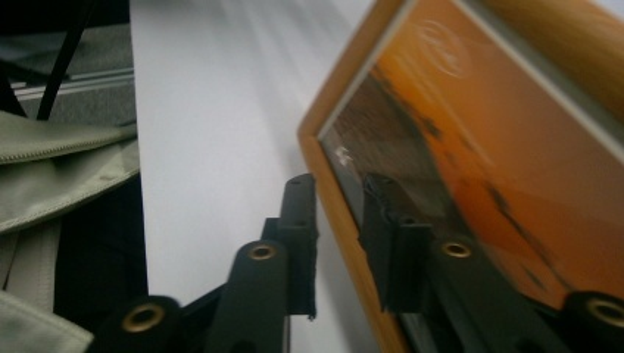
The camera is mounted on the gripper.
Answer this for the image: pixel column 582, row 137 closer to the camera than pixel column 323, row 194?
Answer:
Yes.
